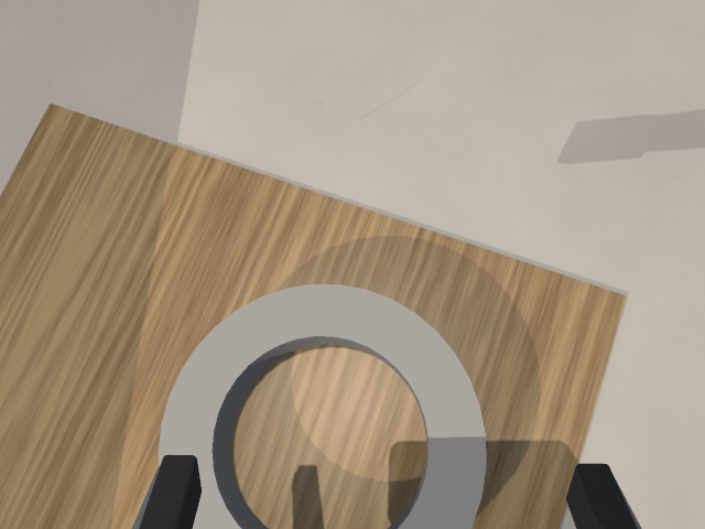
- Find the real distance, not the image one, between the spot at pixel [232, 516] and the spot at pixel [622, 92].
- It comes to 23.2 centimetres.
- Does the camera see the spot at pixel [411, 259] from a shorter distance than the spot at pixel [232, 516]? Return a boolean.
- false
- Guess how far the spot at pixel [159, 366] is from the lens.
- About 25.0 centimetres from the camera.
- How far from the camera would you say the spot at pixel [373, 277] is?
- Maybe 25.2 centimetres.
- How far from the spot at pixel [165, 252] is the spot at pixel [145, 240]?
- About 1.1 centimetres, straight-line.
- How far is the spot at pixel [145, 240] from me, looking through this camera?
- The spot at pixel [145, 240] sits about 26.4 centimetres away.
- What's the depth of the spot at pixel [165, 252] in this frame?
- I'd say 26.2 centimetres.
